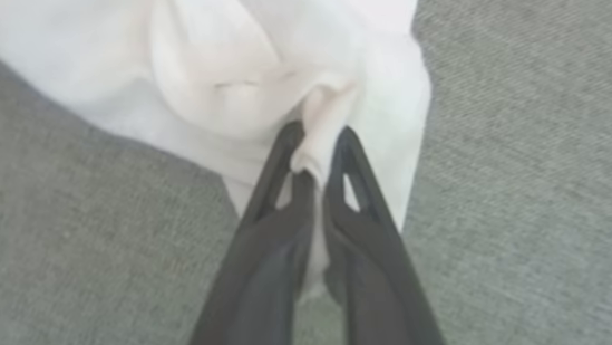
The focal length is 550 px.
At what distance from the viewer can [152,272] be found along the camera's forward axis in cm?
13.2

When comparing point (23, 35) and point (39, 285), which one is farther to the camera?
point (39, 285)

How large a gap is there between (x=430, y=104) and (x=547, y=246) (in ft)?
0.14

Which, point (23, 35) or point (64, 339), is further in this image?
point (64, 339)

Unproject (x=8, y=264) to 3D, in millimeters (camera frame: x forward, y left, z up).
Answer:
(131, 69, -21)

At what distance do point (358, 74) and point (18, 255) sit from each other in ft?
0.29

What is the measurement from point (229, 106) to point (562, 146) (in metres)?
0.08

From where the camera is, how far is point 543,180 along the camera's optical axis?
0.13 metres

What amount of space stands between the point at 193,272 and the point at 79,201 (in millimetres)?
31

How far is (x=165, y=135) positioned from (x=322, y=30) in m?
0.04

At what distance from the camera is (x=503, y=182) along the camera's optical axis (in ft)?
0.43

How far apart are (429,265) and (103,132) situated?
0.08 meters

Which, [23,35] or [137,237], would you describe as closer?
[23,35]

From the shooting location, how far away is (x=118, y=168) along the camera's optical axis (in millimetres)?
130

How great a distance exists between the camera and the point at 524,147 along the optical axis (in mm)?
130

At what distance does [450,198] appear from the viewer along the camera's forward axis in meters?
0.13

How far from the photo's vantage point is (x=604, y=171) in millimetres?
132

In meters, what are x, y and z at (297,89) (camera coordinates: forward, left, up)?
(0.114, 0.001, 0.017)

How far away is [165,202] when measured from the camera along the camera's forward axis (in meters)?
0.13

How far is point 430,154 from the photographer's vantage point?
130 millimetres

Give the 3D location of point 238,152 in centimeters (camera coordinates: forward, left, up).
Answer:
(12.2, 1.4, 0.5)
